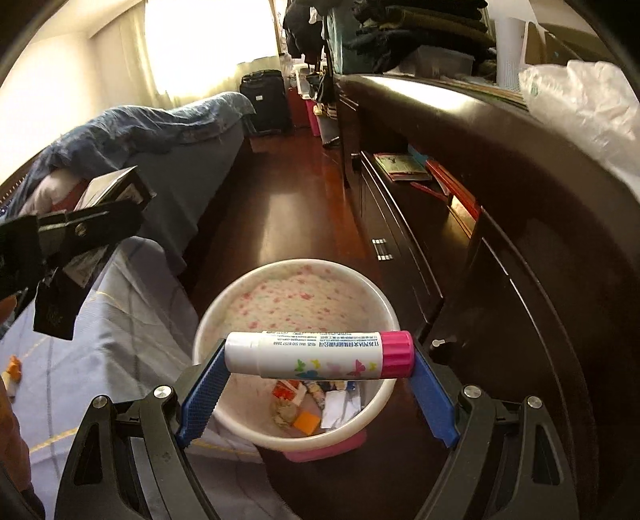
Of the two, pixel (x=372, y=446) and pixel (x=390, y=288), the farther is pixel (x=390, y=288).
From the lens, pixel (x=293, y=163) is about 162.5 cm away.
In camera coordinates, pixel (x=491, y=181) has a depth of 16.2 cm.
For pixel (x=128, y=197) versus pixel (x=456, y=112), closer to the camera is pixel (x=128, y=197).
